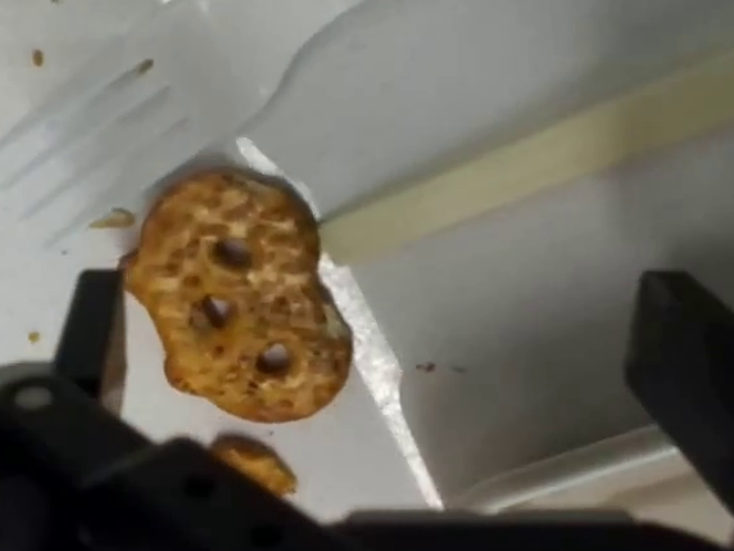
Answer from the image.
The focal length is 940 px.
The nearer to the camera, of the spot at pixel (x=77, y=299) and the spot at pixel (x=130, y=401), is the spot at pixel (x=77, y=299).
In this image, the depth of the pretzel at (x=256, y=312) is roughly 7.8 inches.
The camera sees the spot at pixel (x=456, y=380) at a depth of 8.3 inches.
